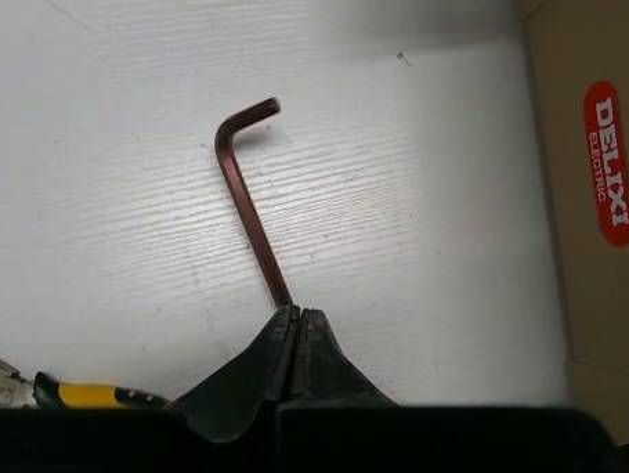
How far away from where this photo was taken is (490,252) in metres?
0.316

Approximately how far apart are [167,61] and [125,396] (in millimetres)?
180

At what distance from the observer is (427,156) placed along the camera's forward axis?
315 millimetres

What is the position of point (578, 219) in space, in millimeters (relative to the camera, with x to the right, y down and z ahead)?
(141, -9, 287)

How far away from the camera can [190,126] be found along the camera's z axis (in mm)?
299

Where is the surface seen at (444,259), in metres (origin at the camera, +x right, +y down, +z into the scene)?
(0.075, 0.013, 0.312)

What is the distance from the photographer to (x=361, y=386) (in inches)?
3.53

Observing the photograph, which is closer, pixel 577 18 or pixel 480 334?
pixel 577 18

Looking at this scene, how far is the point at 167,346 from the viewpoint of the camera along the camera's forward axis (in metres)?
0.288

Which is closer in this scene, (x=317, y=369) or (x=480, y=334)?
(x=317, y=369)

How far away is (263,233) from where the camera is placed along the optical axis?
29.7 centimetres

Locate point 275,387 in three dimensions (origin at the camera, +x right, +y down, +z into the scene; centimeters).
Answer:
(-0.6, 2.5, 8.9)

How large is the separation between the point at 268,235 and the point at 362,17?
0.138 meters

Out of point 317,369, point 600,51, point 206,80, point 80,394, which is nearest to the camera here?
point 317,369

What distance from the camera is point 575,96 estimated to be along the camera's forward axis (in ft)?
0.903

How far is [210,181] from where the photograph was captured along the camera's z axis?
29.8 centimetres

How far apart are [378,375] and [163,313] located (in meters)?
0.123

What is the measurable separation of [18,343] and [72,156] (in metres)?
0.101

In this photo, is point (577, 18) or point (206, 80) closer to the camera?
point (577, 18)

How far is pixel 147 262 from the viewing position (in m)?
0.290

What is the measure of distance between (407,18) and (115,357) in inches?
9.88

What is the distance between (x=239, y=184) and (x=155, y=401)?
0.123 metres

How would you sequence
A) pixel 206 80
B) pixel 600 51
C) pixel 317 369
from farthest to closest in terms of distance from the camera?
pixel 206 80 → pixel 600 51 → pixel 317 369
